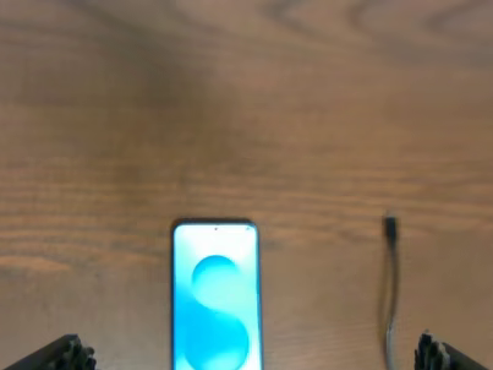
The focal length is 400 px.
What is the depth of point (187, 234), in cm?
34.1
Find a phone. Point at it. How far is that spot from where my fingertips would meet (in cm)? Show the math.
Where the fingertips would meet: at (253, 361), depth: about 9.5 cm
Phone: at (218, 317), depth: about 33.4 cm
Ahead = object depth - fingertip depth = 33.4 - 9.5 = 23.9 cm
Right of the fingertips: about -3.2 cm
Down from the fingertips: about 4.7 cm
Straight-line distance = sqrt(ahead^2 + right^2 + down^2) = sqrt(23.9^2 + (-3.2)^2 + 4.7^2) = 24.6 cm
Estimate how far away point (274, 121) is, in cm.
38.8
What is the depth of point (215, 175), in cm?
36.4
